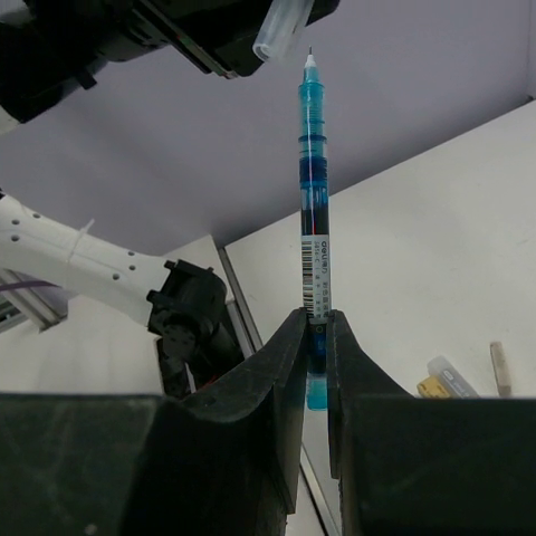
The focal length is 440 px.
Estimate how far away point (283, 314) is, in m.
0.617
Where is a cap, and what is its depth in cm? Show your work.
Position in the image: (281, 29)
Opposite edges: (263, 19), (298, 35)
Apparent size = √((298 − 263)² + (35 − 19)²) = 38 px
Physical size ≈ 1.4 cm
Distance = focal length × physical size ÷ apparent size = 440 × 1.4 ÷ 38 = 16.2 cm
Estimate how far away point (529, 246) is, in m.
0.588
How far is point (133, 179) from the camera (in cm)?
69.8
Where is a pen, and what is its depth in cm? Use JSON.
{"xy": [315, 201], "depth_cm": 15.1}
